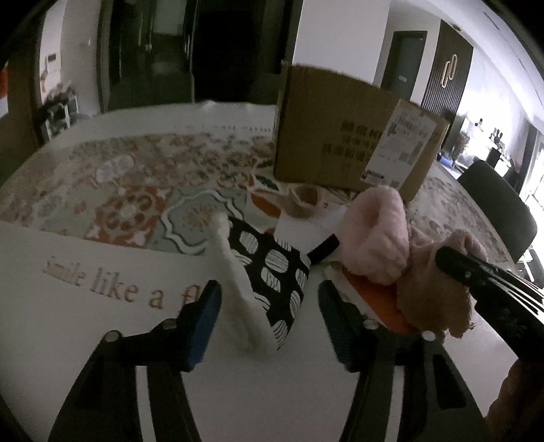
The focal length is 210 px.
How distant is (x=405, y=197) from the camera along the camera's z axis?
0.919 ft

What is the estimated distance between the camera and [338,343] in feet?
0.262

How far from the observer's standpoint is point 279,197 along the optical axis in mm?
250

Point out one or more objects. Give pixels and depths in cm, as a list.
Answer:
- tiled patterned runner [129, 180]: 24.2 cm
- black-and-white patterned cloth [272, 272]: 13.4 cm

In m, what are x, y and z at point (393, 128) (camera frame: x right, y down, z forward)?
(0.152, -0.127, 0.202)

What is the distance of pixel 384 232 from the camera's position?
13.9 cm

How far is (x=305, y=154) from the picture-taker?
24.0cm

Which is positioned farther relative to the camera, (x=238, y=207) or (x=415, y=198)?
(x=415, y=198)

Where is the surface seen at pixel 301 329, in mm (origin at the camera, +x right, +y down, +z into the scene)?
(23, 73, 144)

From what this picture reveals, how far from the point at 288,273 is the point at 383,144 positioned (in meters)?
0.206

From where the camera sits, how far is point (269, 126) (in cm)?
43.5

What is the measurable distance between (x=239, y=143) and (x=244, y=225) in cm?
25.1

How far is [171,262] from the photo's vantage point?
0.168m

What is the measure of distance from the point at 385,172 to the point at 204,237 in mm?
247

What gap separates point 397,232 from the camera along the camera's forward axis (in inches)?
5.41

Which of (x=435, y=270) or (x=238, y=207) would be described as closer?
(x=435, y=270)

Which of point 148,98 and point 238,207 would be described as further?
point 148,98

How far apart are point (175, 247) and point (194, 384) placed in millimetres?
120
